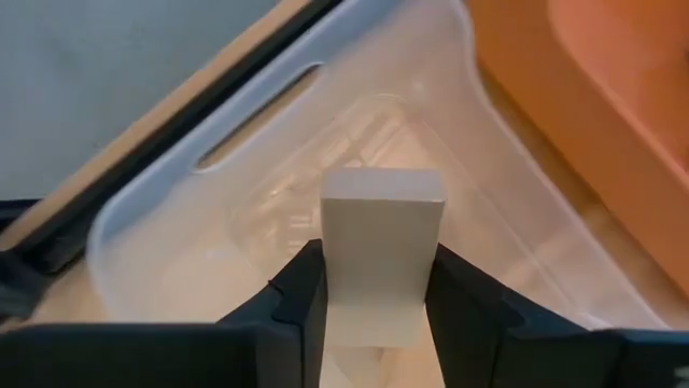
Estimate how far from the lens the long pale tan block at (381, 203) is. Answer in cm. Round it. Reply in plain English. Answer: The long pale tan block at (381, 203) sits 8 cm from the camera.
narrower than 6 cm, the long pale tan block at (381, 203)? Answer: Yes.
